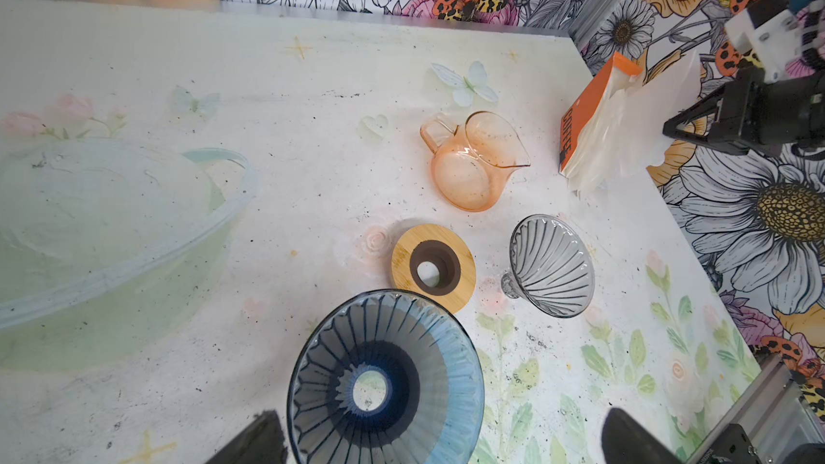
**Are you pointing at the blue dripper seen at column 434, row 357 closely enough that the miss is under 40 mm?**
No

**How much distance separates the camera from the blue dripper seen at column 434, row 357? No need to be exact.**
198 mm

